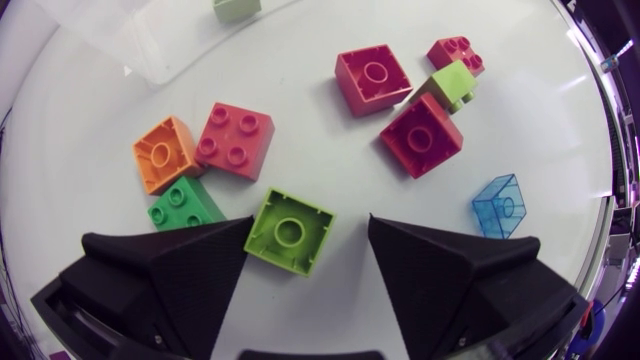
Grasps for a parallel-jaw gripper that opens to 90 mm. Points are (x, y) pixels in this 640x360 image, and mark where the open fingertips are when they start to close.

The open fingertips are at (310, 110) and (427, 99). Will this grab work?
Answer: No

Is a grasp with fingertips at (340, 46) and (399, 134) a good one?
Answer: No

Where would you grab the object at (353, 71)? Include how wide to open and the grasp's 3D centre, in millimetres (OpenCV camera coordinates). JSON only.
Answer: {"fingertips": [[325, 118], [404, 64]], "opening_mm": 67, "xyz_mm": [35, -44, 124]}

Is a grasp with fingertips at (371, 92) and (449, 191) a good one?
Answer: Yes

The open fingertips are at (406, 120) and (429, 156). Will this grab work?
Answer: No

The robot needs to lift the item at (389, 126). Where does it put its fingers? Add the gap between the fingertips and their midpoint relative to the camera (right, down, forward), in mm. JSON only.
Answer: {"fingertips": [[383, 81], [445, 202]], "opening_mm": 78, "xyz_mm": [59, -13, 116]}

